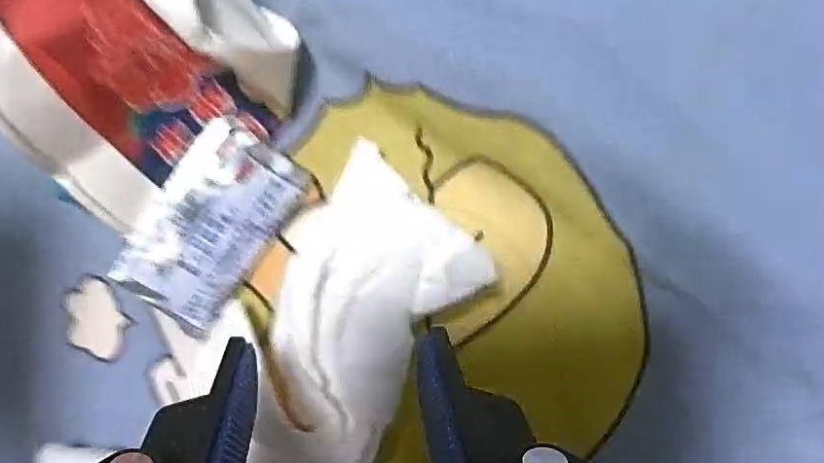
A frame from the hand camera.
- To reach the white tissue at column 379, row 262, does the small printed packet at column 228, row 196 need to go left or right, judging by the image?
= right
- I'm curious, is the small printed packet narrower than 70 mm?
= yes
